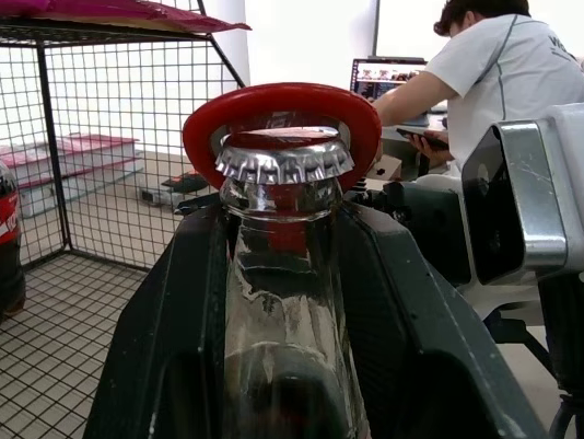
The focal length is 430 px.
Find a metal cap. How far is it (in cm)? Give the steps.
Pixel: (290, 156)
Edge pixels: (216, 159), (349, 153)
Apparent size = sqrt((349 - 216)^2 + (159 - 153)^2) = 133 px
Actual size: about 2.7 cm
Distance from the camera = focal length * actual size / apparent size = 430 * 2.7 / 133 = 8.7 cm
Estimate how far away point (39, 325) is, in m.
0.31
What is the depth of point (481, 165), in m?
0.13
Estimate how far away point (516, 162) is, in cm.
11.1
